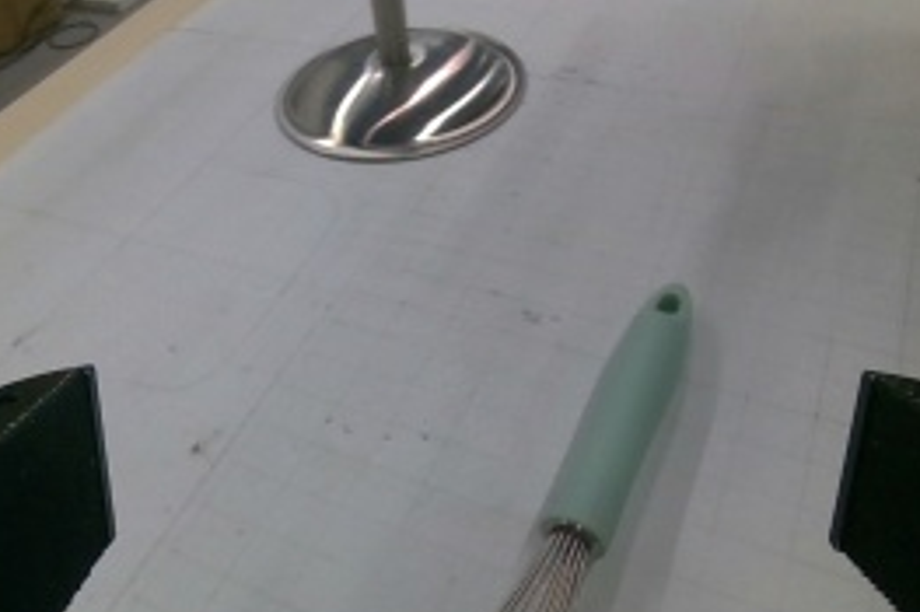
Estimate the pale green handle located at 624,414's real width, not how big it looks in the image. I'd put it at 0.025 m.
